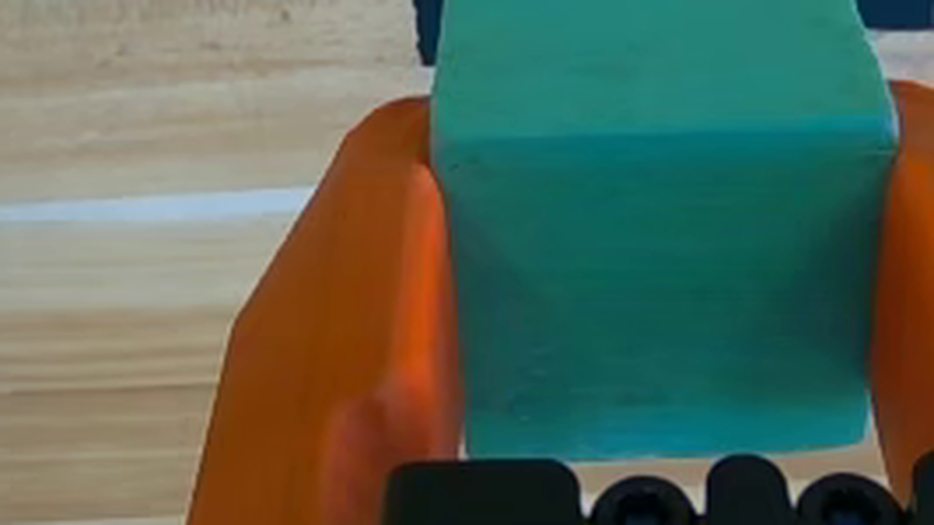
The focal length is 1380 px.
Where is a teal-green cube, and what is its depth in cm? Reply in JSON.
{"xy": [659, 106], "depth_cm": 12.2}
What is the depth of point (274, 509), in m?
0.09
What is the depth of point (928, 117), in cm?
12.6
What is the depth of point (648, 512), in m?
0.09
